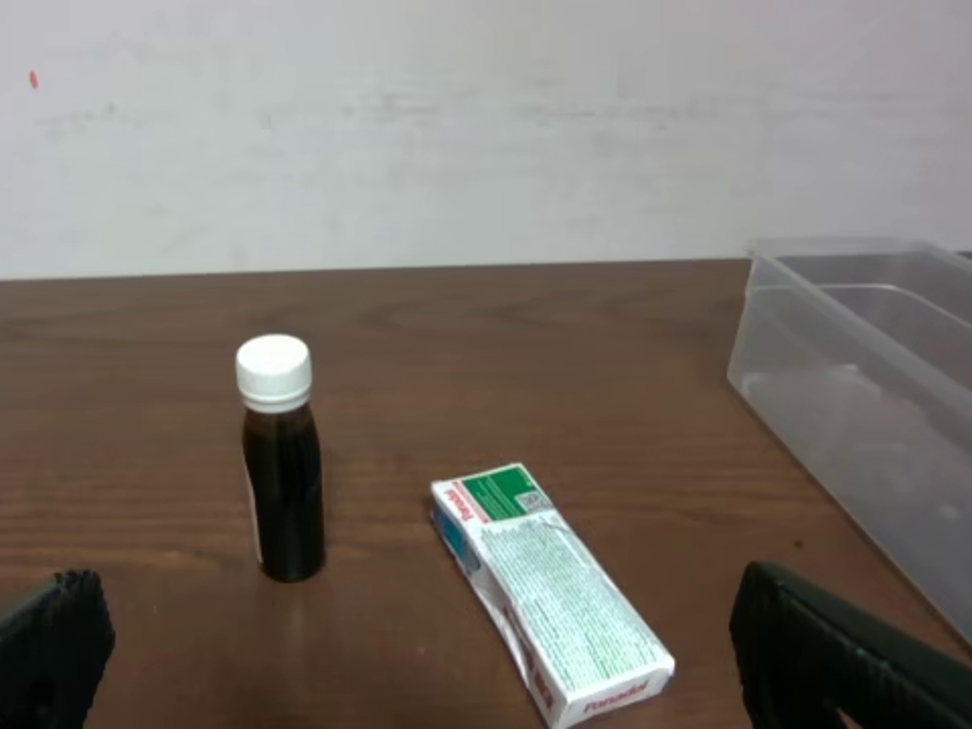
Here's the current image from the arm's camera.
To bring the small dark bottle at pixel (x=272, y=361) to the middle of the view, should the viewport pan left or right?
Left

Which half of the photo, left or right, would you crop off to get rid of the small dark bottle at pixel (x=272, y=361)?
Left

To drag the container at pixel (x=889, y=373) away from the centre of the photo, which way should it be pulled, right or left?
Right

